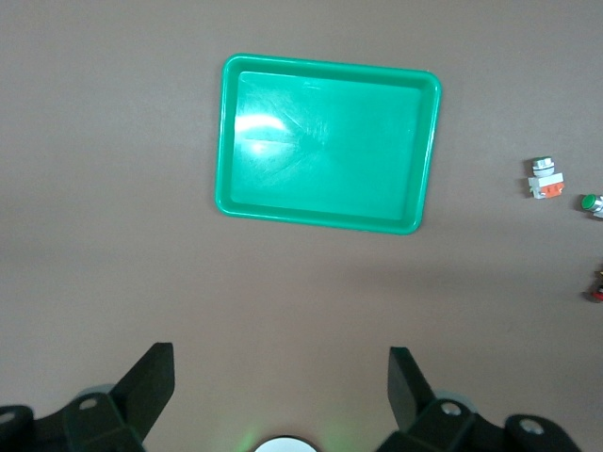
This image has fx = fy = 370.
what's the real distance the surface at [490, 56] to the surface at [513, 366]
534 mm.
please estimate depth for the surface at [406, 424]
119 mm.
How much more distant than the surface at [490, 56] is the surface at [256, 343]?
102 mm.
